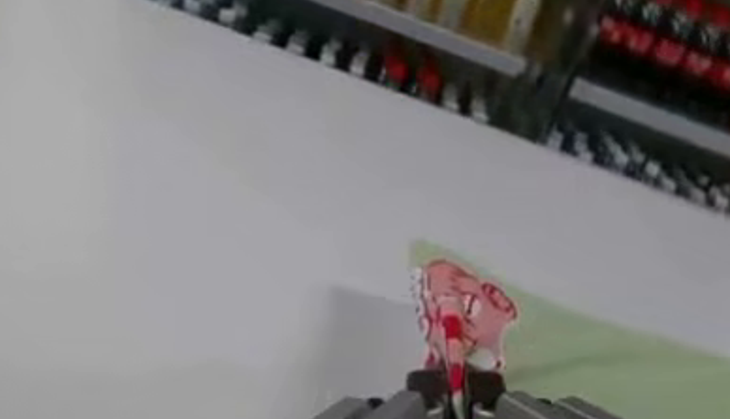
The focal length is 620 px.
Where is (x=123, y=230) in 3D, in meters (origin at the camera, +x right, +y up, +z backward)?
(-0.100, -0.009, -0.267)

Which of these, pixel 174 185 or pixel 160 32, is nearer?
pixel 174 185

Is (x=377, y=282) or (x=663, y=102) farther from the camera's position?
(x=663, y=102)

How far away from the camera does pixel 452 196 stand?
405 mm

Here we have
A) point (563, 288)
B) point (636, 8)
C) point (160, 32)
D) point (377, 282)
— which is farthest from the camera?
point (636, 8)

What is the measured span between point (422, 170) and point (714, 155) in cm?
149.0

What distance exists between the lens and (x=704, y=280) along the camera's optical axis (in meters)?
0.420

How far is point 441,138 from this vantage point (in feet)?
1.628

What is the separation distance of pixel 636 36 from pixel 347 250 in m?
1.213

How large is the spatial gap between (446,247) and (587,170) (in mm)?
262

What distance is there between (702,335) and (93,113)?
369 mm

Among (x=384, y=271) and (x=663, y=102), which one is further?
(x=663, y=102)

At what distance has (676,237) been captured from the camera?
0.475 m

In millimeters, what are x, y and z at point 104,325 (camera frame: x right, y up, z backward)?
(-89, -40, -218)

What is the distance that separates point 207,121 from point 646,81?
1224 mm

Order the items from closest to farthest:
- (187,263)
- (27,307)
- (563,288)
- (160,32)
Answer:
(27,307)
(187,263)
(563,288)
(160,32)

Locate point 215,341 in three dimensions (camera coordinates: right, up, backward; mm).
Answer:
(-54, -48, -229)

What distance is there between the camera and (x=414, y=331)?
0.897 ft

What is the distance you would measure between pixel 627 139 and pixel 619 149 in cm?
14.1

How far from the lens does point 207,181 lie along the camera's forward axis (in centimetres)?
32.3

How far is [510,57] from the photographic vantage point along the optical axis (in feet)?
4.274

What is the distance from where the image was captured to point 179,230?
27.9cm

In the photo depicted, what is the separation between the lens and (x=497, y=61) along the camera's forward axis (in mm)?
1305
